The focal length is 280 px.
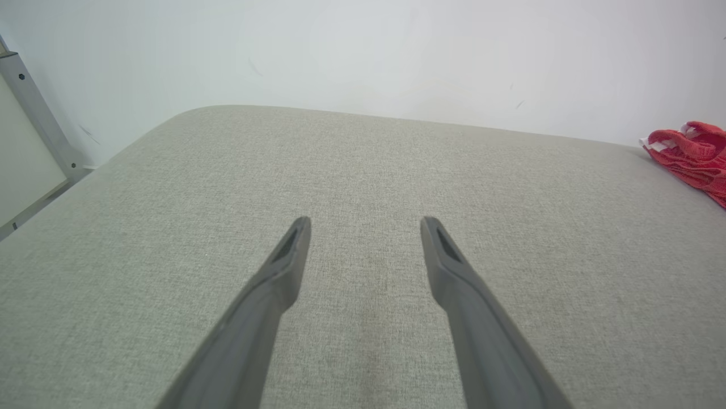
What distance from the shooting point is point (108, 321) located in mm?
161

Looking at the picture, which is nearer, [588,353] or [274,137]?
[588,353]

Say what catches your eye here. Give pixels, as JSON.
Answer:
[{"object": "garment", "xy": [695, 157]}]

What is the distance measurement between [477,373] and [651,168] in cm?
48.2

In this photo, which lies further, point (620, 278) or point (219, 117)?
point (219, 117)

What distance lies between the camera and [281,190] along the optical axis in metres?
0.250

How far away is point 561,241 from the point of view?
22.3cm

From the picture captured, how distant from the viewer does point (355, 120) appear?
0.396 meters

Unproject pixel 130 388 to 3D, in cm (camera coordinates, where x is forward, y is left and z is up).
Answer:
(13.9, 12.1, -10.0)

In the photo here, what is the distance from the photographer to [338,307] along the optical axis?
174 mm

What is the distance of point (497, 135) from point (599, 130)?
0.417m

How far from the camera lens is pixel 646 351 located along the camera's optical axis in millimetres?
165

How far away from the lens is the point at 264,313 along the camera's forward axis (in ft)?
0.227

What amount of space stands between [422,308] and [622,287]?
154mm

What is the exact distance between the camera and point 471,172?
0.291 m

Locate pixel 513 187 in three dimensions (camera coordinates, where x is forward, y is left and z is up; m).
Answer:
(0.275, -0.152, 0.010)

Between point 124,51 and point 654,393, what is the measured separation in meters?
0.854

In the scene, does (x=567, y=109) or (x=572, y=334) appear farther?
(x=567, y=109)
